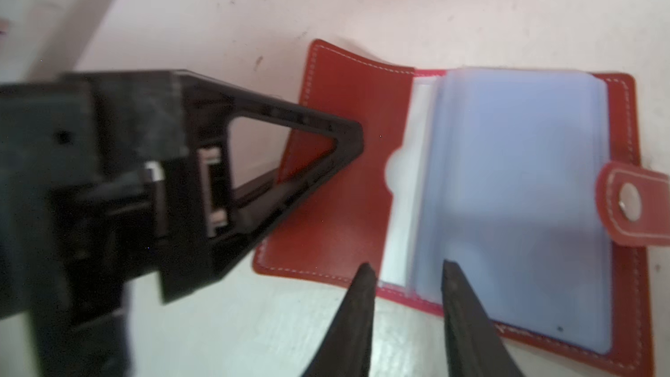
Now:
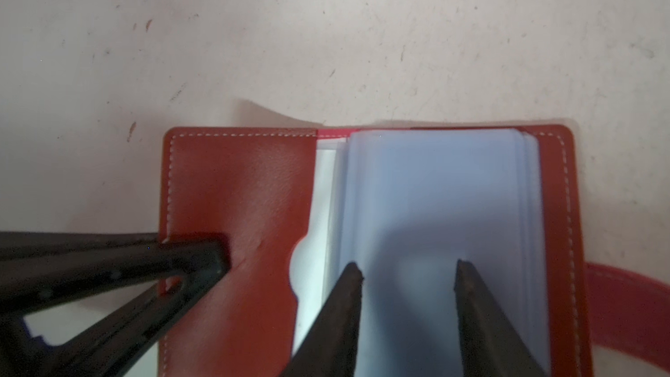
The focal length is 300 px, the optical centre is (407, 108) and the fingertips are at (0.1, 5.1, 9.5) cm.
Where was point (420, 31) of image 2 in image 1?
out of view
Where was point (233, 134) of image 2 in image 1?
[354, 59]
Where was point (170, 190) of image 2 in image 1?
[308, 90]
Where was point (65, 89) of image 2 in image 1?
[191, 30]
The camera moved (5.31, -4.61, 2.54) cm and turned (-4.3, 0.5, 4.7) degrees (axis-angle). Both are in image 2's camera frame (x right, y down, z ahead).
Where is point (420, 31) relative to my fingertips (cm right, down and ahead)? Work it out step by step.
Same point in image 1: out of view, so can't triangulate
Depth ≈ 13.1 cm
Right of the camera ≈ 0.6 cm
Down from the camera ≈ -3.2 cm
From the fingertips = (right, down, depth) − fingertips = (0.6, -3.2, 13.1) − (0.1, 5.1, 9.5) = (0.5, -8.3, 3.6) cm
Between the fingers? no
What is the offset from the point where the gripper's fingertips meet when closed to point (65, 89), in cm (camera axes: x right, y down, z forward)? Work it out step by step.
Same point in image 1: (191, 30)
Lens distortion: small
Corrected for the turn = (191, 30) rotated by (4.3, -0.5, -4.7) degrees = (176, 24)
Shift in x = 176 − 65 = 111 px
Pixels from centre = 176 − 407 = -231 px
Depth = (focal length × move right − pixels from centre × move ahead) / shift = (300 × 5.31 − (-231) × 2.54) / 111 = (1593 − (-586.74)) / 111 = 2179.74 / 111 = 19.6 cm
Right of the camera = (x − centre x) × depth / focal length = (65 − 407) × 19.6 / 300 = -22.3 cm
Down from the camera = (y − centre y) × depth / focal length = (89 − 108) × 19.6 / 300 = -1.2 cm
From the fingertips = (right, down, depth) − fingertips = (-22.3, -1.2, 19.6) − (0.1, 5.1, 9.5) = (-22.4, -6.3, 10.1) cm
Between the fingers? no
